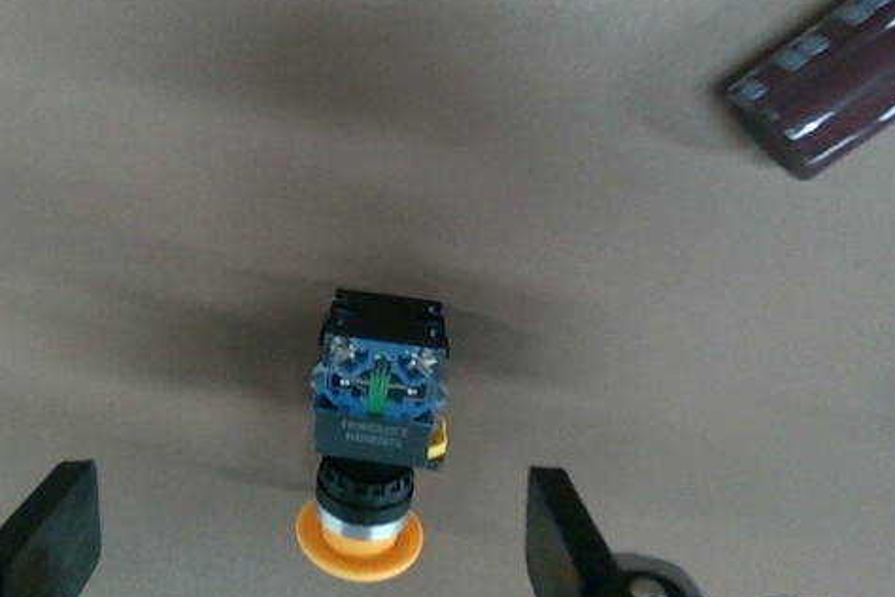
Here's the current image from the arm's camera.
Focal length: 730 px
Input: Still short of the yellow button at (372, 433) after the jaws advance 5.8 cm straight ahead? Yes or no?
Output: No
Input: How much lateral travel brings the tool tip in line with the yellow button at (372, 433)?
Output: Right by 1.3 cm
